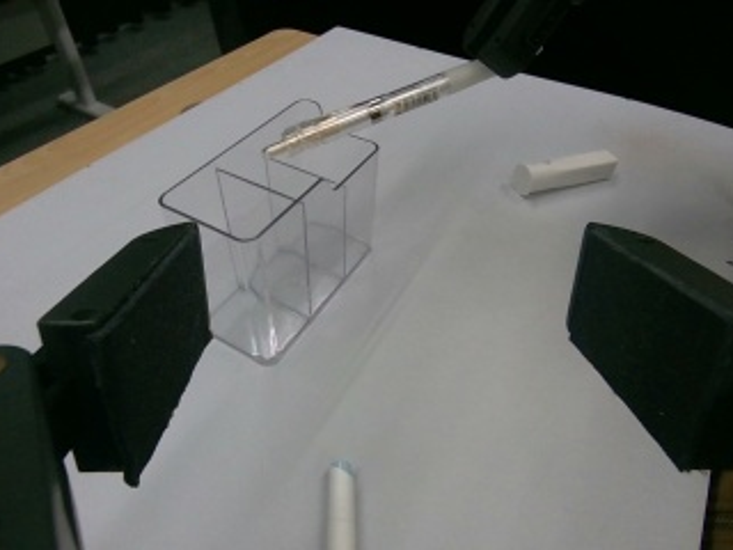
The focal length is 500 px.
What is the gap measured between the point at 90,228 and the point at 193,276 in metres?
0.335

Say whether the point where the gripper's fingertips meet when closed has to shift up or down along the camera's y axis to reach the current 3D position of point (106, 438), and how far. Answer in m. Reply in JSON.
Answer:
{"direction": "down", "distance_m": 0.018}

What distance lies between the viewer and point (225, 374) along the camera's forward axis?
0.290 metres

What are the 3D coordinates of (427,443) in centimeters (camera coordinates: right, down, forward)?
(3.2, 9.0, 26.5)

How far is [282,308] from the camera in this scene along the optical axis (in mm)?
278

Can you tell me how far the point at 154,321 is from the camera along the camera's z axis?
8.1 centimetres

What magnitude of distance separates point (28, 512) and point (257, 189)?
23.0cm

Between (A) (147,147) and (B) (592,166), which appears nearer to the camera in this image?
(B) (592,166)

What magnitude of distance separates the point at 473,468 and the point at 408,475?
3.4 cm

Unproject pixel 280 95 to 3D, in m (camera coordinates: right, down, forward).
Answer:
(-0.094, -0.197, 0.538)

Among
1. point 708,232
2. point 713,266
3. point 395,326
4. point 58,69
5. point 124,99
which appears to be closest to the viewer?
point 395,326

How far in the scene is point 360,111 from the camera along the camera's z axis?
9.05 inches

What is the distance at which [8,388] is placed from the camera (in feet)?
0.200

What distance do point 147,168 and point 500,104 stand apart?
0.364 metres

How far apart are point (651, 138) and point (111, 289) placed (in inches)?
21.40

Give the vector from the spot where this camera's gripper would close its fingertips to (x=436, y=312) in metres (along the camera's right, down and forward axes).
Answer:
(0.038, 0.018, 0.216)

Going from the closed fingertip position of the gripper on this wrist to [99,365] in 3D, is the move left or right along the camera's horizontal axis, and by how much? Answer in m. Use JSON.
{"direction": "left", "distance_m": 0.045}

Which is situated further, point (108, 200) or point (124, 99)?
point (124, 99)

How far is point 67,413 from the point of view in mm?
69

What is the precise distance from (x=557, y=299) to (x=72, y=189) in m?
0.395

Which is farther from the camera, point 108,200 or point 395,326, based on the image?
point 108,200

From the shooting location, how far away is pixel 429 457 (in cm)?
26.0

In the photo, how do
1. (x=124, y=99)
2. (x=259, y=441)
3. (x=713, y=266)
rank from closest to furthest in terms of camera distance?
(x=259, y=441) < (x=713, y=266) < (x=124, y=99)

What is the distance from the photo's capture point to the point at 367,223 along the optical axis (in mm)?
342

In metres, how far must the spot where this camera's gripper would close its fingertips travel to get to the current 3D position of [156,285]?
0.053

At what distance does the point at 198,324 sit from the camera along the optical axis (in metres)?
0.099

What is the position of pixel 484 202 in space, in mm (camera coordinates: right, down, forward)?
(97, -60, 413)
